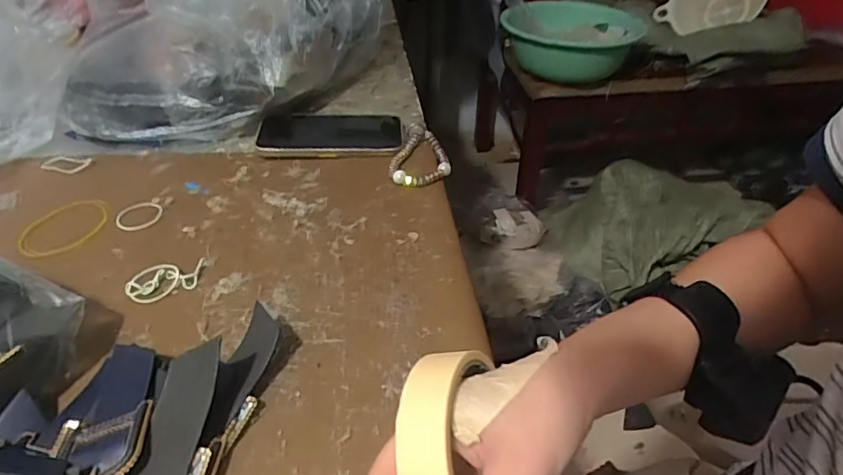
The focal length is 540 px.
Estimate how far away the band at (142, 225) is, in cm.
49.6
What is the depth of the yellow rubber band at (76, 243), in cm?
47.6
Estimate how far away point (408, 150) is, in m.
0.560
